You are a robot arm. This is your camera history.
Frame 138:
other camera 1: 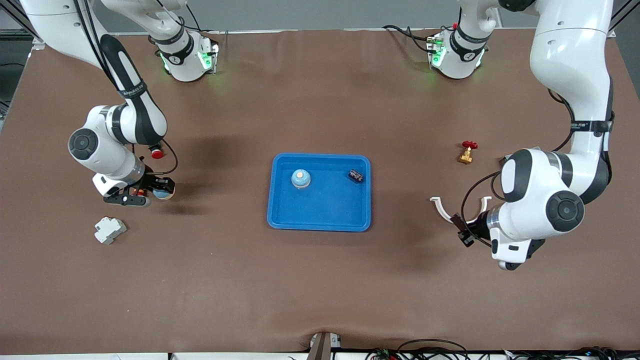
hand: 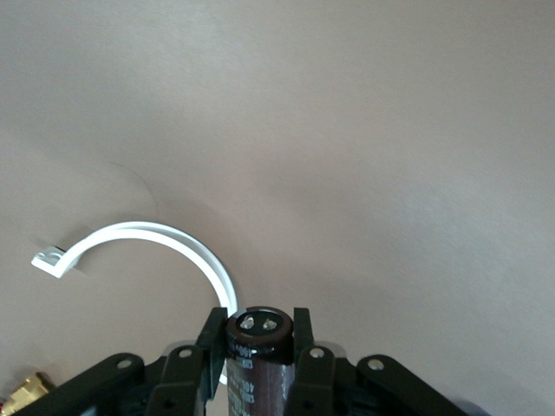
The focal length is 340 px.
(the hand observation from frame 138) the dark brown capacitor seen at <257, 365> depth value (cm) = 12.9
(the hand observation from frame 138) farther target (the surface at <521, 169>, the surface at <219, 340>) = surface at <521, 169>
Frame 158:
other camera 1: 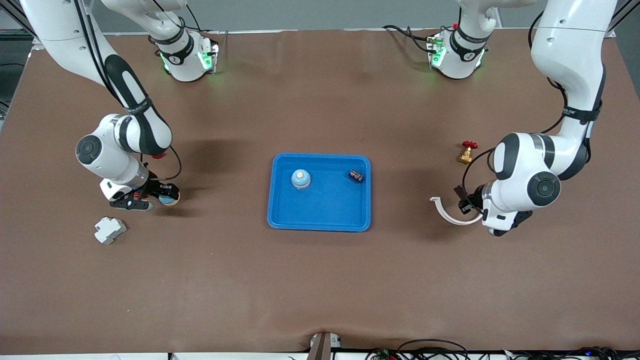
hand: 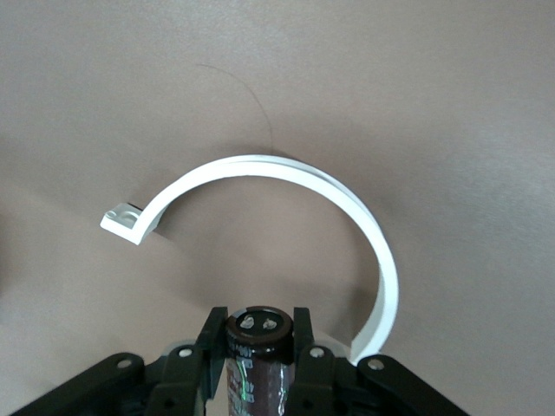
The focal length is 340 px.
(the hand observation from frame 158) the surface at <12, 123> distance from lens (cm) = 20.2
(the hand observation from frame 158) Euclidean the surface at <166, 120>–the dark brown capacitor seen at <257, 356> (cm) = 13.7
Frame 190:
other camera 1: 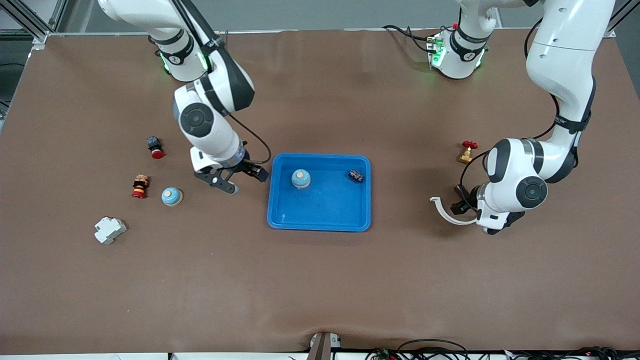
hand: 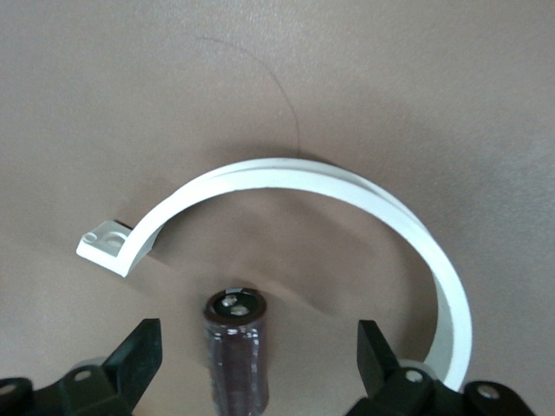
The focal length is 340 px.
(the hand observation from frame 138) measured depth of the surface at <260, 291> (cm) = 30.6
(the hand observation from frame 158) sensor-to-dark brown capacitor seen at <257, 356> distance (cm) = 12.7
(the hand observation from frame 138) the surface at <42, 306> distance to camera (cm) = 31.4
